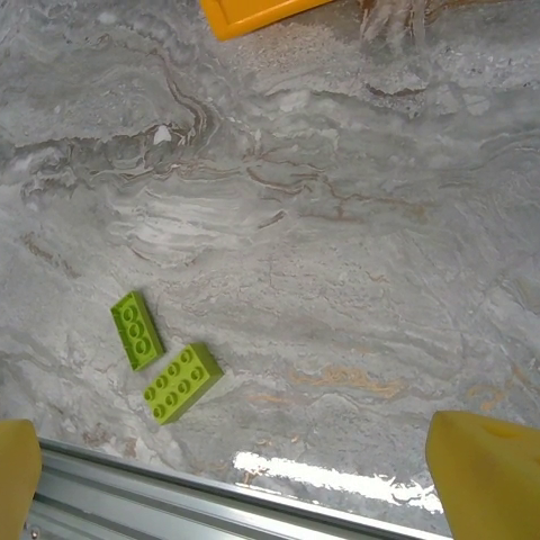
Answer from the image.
Q: Could you estimate how far the aluminium rail seen at (91, 478) is from the fingertips of the gripper?
(1) 79 mm
(2) 172 mm
(3) 376 mm
A: 3
